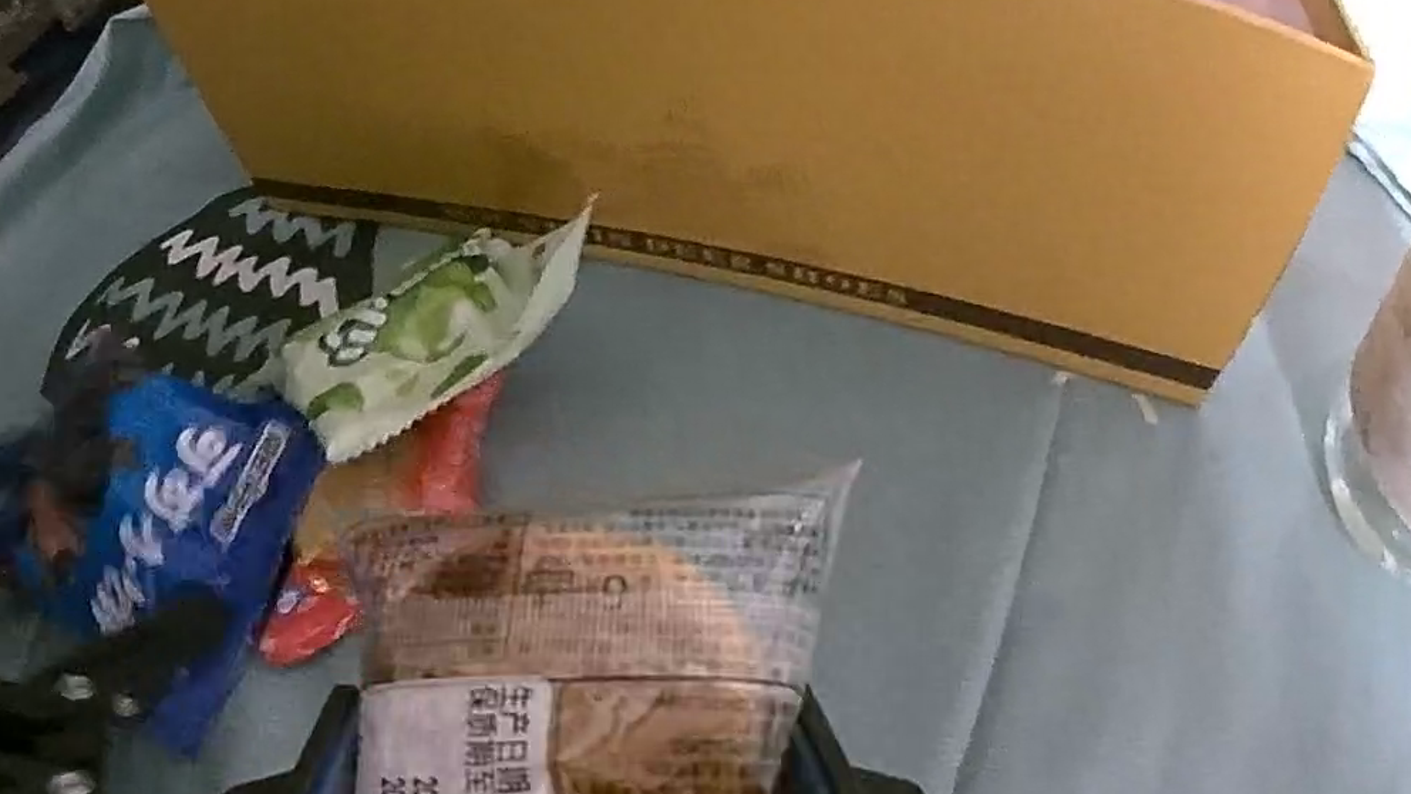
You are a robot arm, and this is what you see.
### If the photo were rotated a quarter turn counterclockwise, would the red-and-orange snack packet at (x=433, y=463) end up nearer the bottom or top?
bottom

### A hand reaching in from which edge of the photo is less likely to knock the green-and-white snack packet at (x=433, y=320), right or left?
right

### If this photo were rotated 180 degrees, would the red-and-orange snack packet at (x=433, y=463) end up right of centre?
yes

